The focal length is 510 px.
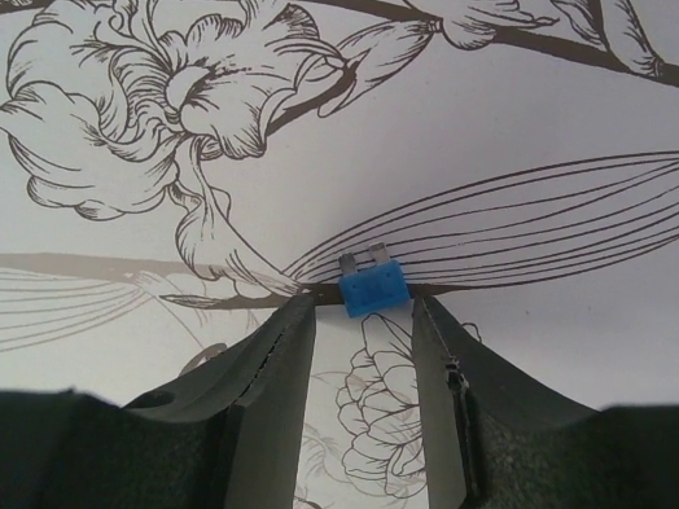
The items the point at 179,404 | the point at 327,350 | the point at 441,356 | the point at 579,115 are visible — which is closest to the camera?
the point at 179,404

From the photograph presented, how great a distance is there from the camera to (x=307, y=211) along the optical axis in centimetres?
15.0

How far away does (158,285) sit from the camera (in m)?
0.158

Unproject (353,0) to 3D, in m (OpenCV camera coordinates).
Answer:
(0.004, -0.069, 0.137)

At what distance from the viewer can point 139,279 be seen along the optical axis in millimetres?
158

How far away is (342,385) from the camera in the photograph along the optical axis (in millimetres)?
160

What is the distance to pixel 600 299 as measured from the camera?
0.148m

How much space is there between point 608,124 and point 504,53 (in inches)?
1.40

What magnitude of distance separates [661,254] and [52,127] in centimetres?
18.2

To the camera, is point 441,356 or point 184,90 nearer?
point 441,356

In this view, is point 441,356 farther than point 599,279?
No

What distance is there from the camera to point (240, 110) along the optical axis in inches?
5.73

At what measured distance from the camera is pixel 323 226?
15.1 cm

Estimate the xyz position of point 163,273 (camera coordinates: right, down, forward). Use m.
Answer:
(-0.053, 0.006, 0.157)

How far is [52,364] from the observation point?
16.6cm

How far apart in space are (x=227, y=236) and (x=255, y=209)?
0.039 feet

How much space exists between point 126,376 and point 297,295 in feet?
0.210

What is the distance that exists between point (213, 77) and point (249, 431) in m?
0.112

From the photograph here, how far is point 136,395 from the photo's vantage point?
166 mm

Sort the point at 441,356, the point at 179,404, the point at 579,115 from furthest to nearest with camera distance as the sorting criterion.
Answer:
the point at 579,115 → the point at 441,356 → the point at 179,404

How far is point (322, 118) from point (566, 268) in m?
0.084

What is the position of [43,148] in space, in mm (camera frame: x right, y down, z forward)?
(-86, -31, 153)

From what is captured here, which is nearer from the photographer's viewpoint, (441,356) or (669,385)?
(441,356)
